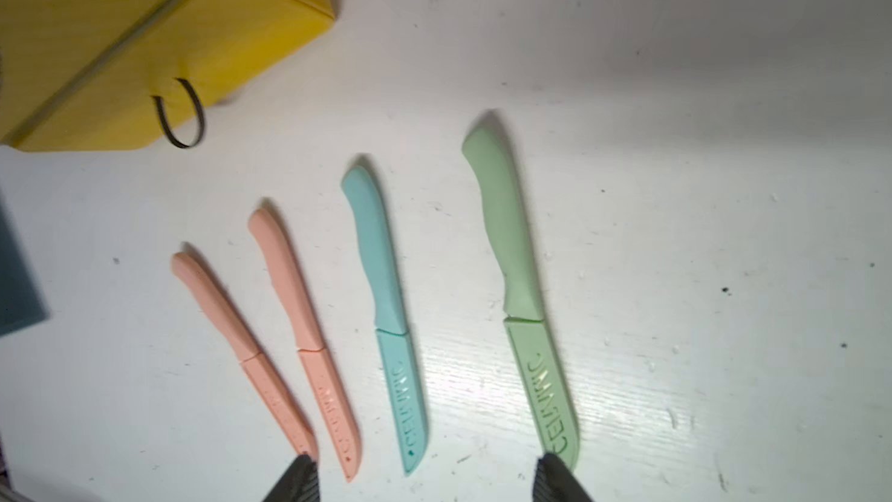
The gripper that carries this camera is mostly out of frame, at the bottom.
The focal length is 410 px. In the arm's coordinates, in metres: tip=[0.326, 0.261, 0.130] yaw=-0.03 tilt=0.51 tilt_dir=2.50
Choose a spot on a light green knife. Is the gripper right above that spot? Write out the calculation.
Light green knife: pixel (490, 159)
Going straight down, the gripper lands at: (519, 318)
Gap right in the image ≈ -0.018 m
Gap up in the image ≈ 0.069 m
Image right, in the arm's axes = (cos(yaw), sin(yaw)) = (cos(-0.03), sin(-0.03)) = (1.000, -0.030)
Image up, in the arm's axes = (-sin(yaw), cos(yaw)) = (0.030, 1.000)
Move = gap right × image right + gap up × image up = -0.018 × (1.000, -0.030) + 0.069 × (0.030, 1.000) = (-0.016, 0.070) m
Target = tip + move = (0.326, 0.261) + (-0.016, 0.070) = (0.310, 0.331) m
Length of the move = √((-0.016)² + 0.070²) = 0.072 m
Lined up (within 0.02 m)? 0.072 ≥ 0.02, so no
